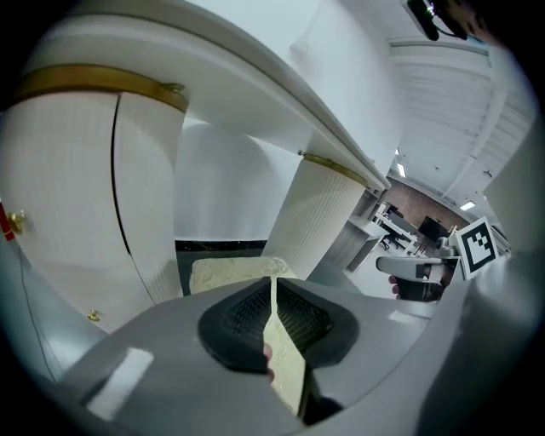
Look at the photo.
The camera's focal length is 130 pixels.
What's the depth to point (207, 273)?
24.2 cm
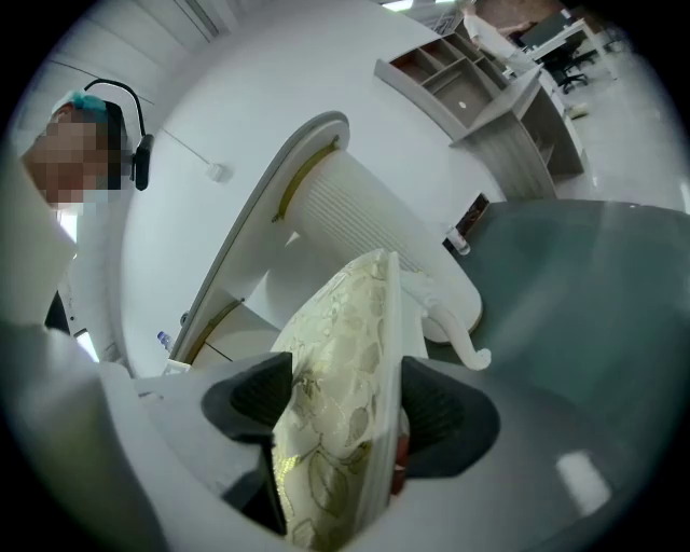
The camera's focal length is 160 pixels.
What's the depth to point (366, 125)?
62.5 cm
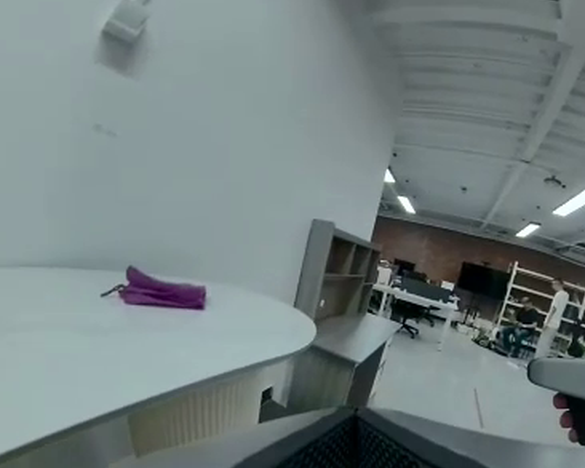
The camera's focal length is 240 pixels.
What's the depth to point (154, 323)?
33.6 cm
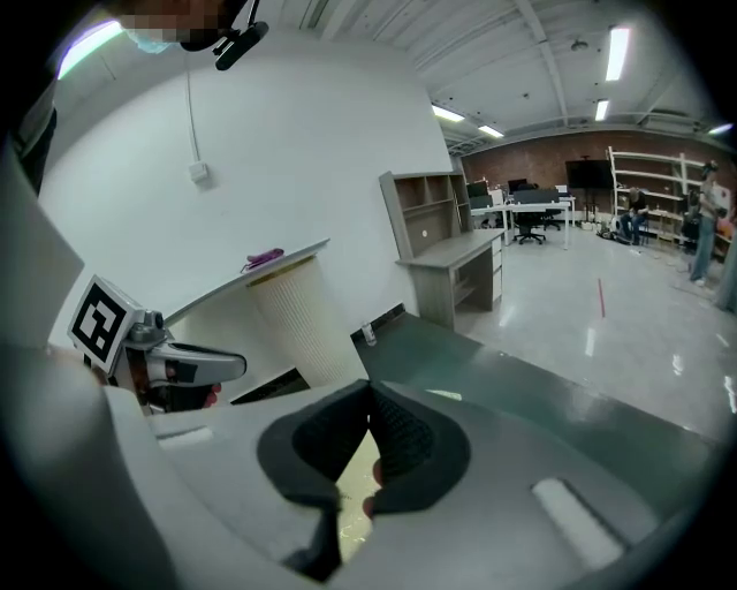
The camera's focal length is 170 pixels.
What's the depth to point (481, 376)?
68.4 cm
